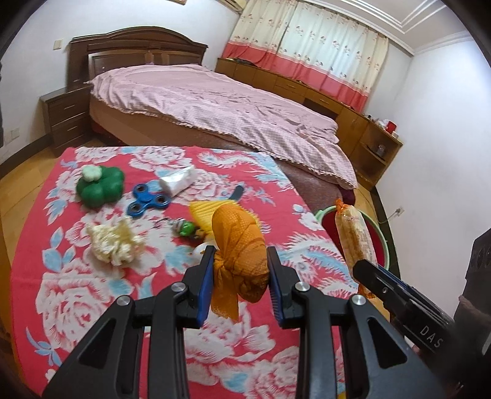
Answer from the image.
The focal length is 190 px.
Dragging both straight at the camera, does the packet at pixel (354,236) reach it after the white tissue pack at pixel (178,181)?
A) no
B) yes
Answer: A
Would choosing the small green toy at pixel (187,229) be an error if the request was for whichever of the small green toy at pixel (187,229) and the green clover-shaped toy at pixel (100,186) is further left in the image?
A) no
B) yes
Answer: B
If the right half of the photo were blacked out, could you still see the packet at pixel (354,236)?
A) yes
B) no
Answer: B
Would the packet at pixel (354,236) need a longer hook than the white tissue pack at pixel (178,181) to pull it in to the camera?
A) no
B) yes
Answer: A
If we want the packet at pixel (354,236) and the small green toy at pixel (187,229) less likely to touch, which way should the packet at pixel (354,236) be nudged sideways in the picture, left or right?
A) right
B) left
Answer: A
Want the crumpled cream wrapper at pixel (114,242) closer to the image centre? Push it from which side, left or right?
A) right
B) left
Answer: B
